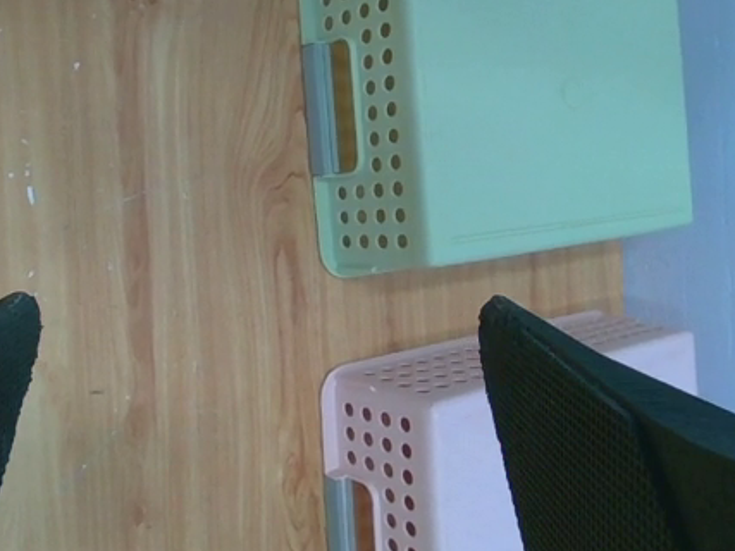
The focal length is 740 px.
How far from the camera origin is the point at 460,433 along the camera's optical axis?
0.420 metres

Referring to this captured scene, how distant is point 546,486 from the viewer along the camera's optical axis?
11.8cm

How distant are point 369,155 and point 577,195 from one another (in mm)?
142

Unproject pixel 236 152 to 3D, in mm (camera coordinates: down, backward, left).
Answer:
(-71, -417, 76)

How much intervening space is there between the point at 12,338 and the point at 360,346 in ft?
1.172

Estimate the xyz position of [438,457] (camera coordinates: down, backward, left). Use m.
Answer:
(0.097, -0.412, -0.036)

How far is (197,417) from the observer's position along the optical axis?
0.409 metres

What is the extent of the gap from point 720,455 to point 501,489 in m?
0.383

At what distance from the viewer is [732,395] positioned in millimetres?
606

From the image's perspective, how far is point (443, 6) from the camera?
15.85 inches

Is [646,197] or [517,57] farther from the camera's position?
[646,197]

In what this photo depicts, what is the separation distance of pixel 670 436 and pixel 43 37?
351 millimetres

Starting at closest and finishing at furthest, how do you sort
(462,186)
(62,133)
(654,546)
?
(654,546)
(62,133)
(462,186)

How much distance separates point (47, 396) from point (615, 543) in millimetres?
322

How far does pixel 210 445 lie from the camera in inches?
16.33

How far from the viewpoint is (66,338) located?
36.0cm

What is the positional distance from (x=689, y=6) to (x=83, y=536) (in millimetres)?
571

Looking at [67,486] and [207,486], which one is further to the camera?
[207,486]

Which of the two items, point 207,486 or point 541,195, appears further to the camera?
point 541,195

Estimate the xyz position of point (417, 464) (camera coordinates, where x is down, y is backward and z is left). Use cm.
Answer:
(10.2, -41.9, -2.6)

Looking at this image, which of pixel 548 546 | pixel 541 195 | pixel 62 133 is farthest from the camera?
pixel 541 195

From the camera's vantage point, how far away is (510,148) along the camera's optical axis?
0.438 meters

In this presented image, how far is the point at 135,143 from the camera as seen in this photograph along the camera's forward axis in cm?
37.8
